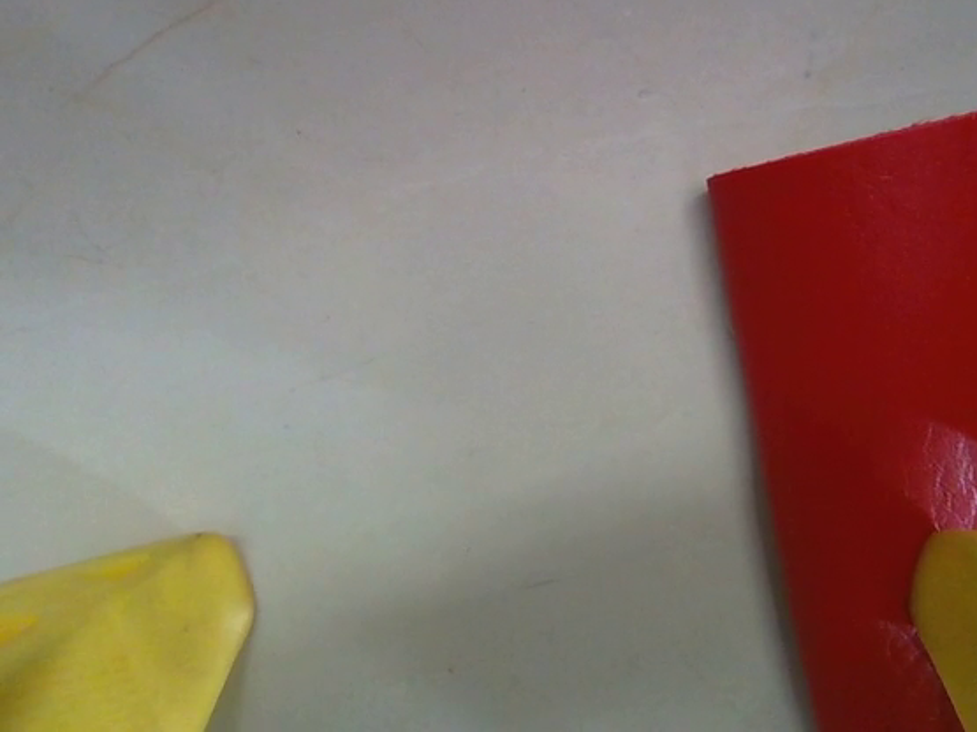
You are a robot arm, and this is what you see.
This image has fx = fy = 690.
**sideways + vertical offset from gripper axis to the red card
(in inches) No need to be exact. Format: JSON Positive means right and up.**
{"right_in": 2, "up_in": 1}

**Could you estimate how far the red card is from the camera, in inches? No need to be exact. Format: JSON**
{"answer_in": 4}

